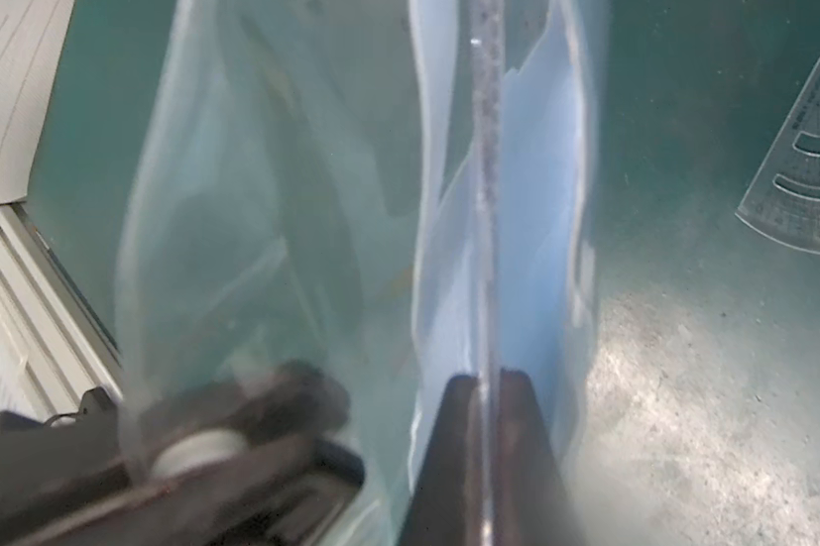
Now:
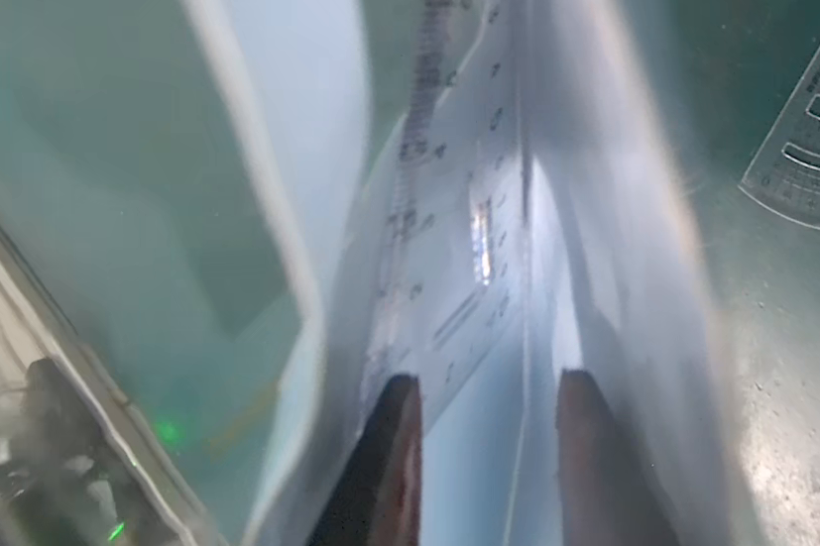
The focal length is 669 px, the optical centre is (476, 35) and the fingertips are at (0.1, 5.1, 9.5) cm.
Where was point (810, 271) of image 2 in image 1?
[801, 289]
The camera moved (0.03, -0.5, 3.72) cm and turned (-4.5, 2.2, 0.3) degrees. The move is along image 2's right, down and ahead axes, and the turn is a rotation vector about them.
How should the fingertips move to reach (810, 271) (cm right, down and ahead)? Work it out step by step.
Match in image 1: (801, 289)
Lens distortion: small
Without the rotation = (801, 289) rotated by (4.5, -2.2, -0.3) degrees = (763, 225)
Parallax in x = 763 − 810 = -47 px
Pixels from centre = 763 − 476 = 287 px
Depth = (focal length × move right − pixels from centre × move ahead) / parallax = (669 × 0.03 − 287 × 3.72) / (-47) = (20.07 − 1067.64) / (-47) = -1047.57 / (-47) = 22.3 cm
Right of the camera ≈ 11.1 cm
Down from the camera ≈ 7.4 cm
From the fingertips = (right, down, depth) − fingertips = (11.1, 7.4, 22.3) − (0.1, 5.1, 9.5) = (11.0, 2.3, 12.8) cm
Would closing now pinch that exact spot? no
